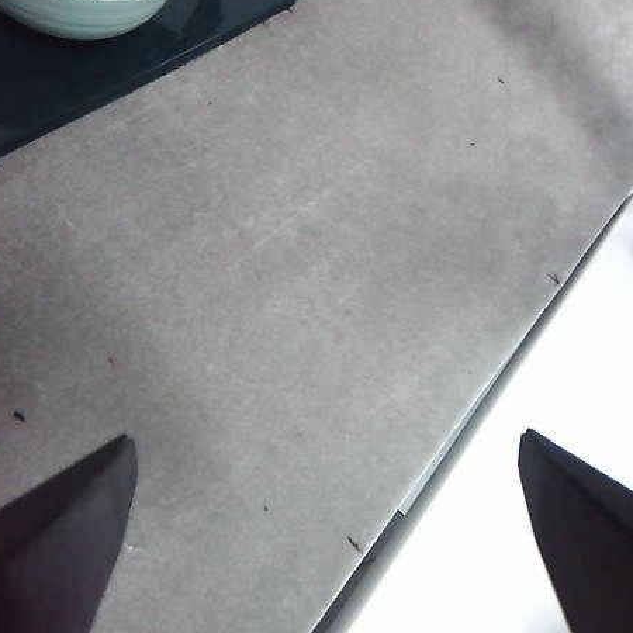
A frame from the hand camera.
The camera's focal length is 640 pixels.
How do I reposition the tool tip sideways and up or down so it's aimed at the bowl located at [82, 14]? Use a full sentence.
The gripper is lined up with the bowl located at [82, 14] once it moves 0.113 m to the left and 0.089 m up.
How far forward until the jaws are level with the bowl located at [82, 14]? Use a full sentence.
Along the gripper's pointing direction, the bowl located at [82, 14] lies ahead of the fingertips by 0.211 m.
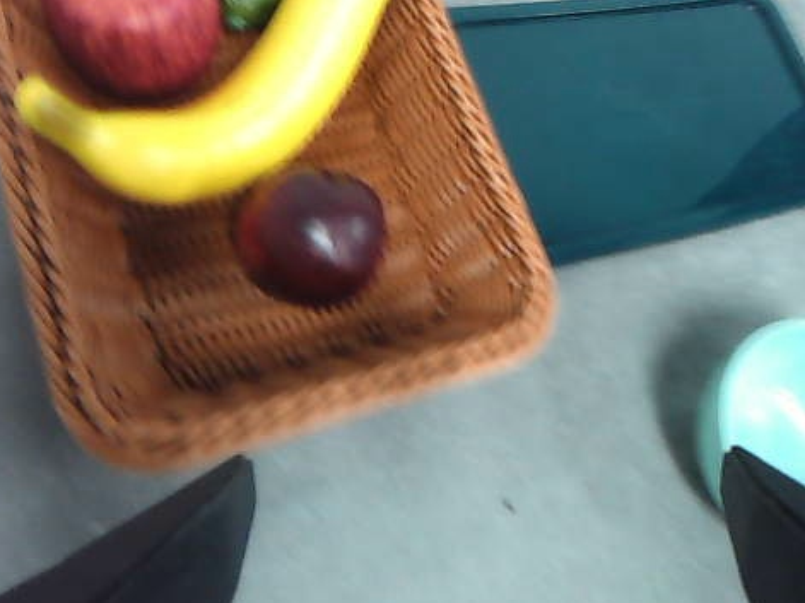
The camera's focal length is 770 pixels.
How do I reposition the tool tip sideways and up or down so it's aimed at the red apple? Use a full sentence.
The gripper is lined up with the red apple once it moves 0.145 m to the left and 0.069 m up.
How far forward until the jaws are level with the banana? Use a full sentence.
Along the gripper's pointing direction, the banana lies ahead of the fingertips by 0.244 m.
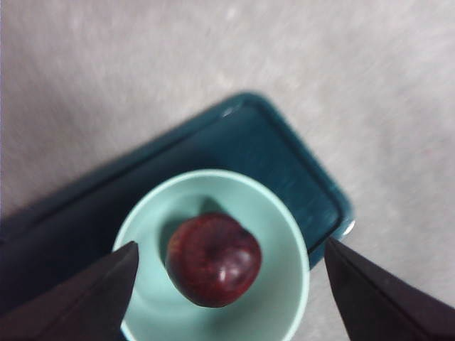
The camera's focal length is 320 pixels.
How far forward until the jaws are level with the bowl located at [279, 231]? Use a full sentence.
Along the gripper's pointing direction, the bowl lies ahead of the fingertips by 0.092 m.
